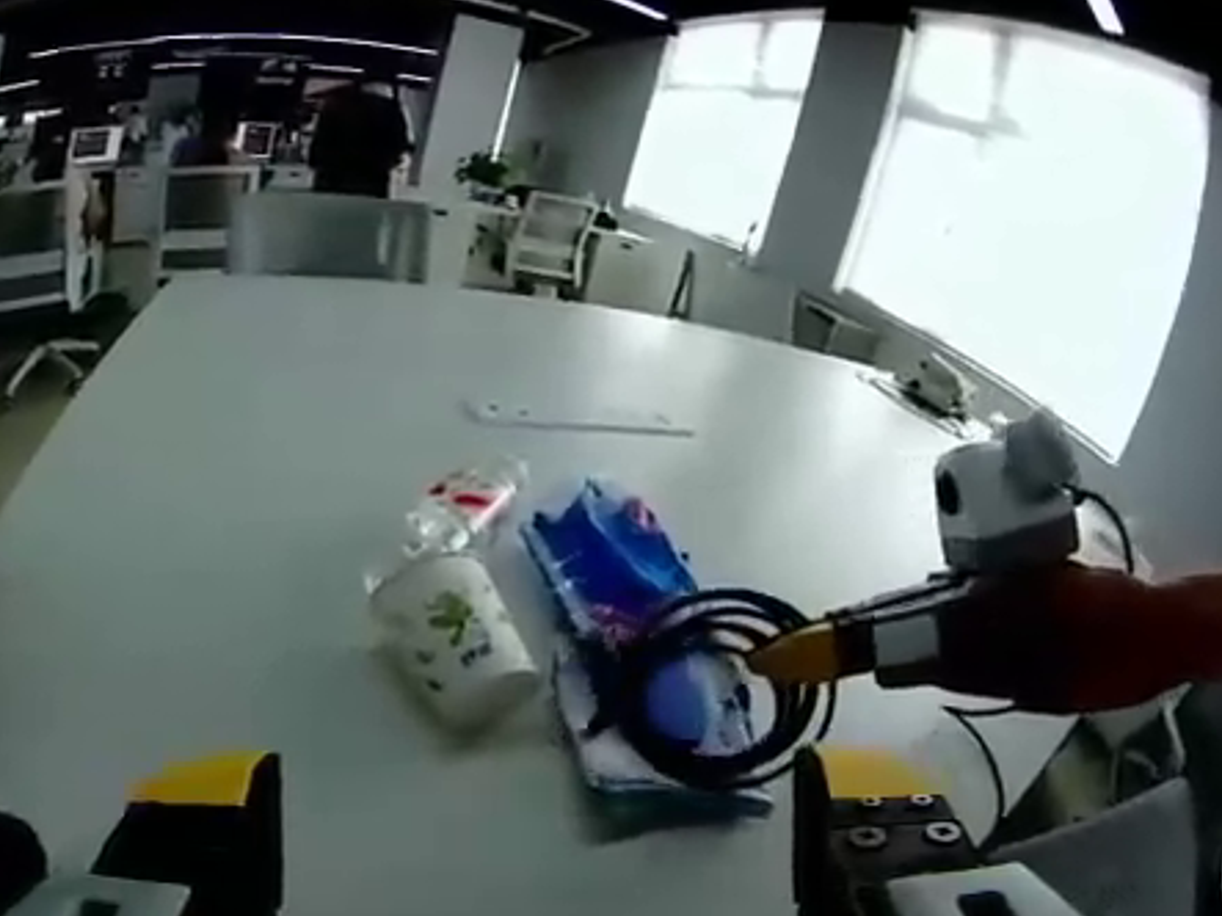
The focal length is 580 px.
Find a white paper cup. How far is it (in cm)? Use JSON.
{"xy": [445, 624], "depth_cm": 28.3}
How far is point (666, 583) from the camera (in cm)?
36.7
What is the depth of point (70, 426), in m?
0.423
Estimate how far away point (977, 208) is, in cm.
186.9
